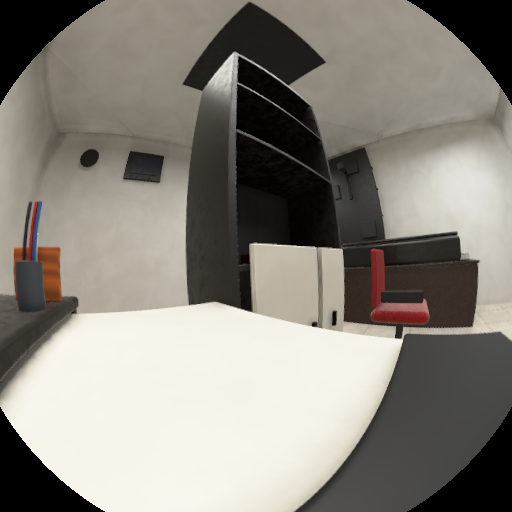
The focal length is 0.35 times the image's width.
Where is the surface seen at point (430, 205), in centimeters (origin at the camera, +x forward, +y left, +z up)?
(176.2, -271.9, 78.7)

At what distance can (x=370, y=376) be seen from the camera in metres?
0.120

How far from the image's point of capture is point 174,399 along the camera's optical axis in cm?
10.8

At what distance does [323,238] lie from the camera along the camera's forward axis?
1073 mm

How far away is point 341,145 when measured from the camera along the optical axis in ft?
8.834

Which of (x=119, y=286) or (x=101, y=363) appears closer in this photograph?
(x=101, y=363)

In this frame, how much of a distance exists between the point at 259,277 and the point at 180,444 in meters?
0.481

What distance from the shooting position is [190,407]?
0.101 m

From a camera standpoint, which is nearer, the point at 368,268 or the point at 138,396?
the point at 138,396

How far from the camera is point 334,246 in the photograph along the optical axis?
1.014m

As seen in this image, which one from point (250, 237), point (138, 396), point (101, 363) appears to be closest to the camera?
point (138, 396)

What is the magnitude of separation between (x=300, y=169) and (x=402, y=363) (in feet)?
3.066

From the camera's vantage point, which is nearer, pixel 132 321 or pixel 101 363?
pixel 101 363

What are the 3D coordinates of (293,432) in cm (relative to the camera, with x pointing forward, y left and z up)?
(7.6, -2.5, -11.8)

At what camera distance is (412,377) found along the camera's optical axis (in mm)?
69

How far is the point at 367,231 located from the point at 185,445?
3.027 meters

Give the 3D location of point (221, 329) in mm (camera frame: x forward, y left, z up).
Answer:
(303, 63, -133)

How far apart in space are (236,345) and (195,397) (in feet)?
0.397

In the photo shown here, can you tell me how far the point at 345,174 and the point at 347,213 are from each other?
2.327 feet

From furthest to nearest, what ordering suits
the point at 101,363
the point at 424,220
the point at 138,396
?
the point at 424,220
the point at 101,363
the point at 138,396

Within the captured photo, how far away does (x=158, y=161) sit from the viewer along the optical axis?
2257 mm

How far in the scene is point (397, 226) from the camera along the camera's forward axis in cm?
225.6

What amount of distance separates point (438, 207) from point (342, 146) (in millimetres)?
2074
